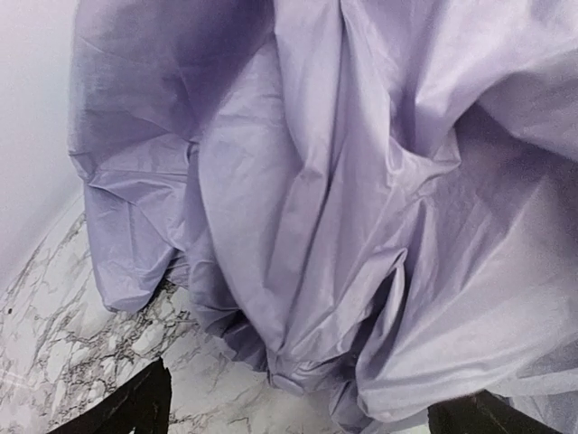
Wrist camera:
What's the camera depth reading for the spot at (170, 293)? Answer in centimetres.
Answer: 26.2
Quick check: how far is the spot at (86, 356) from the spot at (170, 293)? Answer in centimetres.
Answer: 12.5
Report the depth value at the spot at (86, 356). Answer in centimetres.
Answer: 24.3
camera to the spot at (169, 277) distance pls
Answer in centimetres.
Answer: 27.3
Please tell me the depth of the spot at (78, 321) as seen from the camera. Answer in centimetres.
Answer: 27.3
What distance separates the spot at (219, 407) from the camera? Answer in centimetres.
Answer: 19.1
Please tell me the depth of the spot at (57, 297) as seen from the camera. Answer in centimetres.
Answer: 30.4
